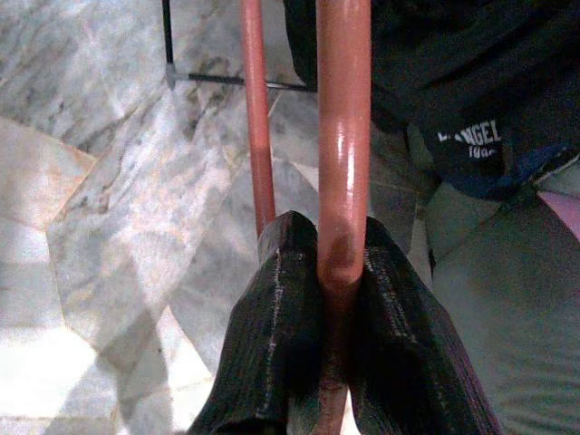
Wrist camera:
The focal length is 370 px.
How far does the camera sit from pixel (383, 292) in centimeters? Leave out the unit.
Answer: 6
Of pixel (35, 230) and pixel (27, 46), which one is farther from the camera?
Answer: pixel (27, 46)
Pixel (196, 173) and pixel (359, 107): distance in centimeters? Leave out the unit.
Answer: 82
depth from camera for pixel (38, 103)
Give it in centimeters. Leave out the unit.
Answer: 85
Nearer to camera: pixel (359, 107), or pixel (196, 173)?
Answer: pixel (359, 107)
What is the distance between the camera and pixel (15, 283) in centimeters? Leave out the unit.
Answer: 70
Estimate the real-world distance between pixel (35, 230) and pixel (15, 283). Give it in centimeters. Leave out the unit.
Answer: 11
